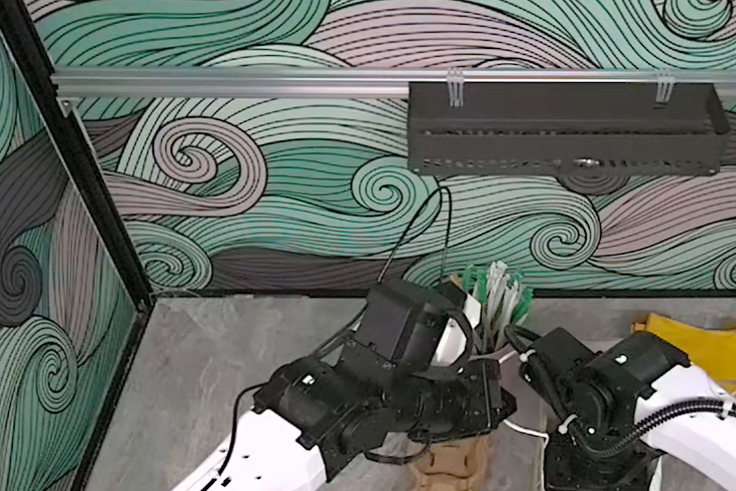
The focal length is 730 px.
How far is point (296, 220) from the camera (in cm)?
117.7
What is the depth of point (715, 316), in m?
1.21
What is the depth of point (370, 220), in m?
1.18
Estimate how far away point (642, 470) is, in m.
0.70
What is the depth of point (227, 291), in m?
1.27
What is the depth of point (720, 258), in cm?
122.7
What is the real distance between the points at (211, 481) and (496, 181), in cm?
75.2
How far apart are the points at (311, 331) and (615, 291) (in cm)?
52.1
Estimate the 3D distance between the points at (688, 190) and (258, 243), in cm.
69.5
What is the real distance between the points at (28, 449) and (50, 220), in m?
0.32
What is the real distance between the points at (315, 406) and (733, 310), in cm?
90.7
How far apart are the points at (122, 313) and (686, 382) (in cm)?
98.6
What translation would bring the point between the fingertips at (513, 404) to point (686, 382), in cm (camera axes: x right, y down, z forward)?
12.5, -2.9, -16.3
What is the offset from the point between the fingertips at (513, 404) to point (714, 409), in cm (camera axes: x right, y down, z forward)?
13.9, -0.9, -18.7
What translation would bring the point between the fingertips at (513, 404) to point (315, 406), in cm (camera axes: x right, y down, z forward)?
-15.8, -1.4, -22.4
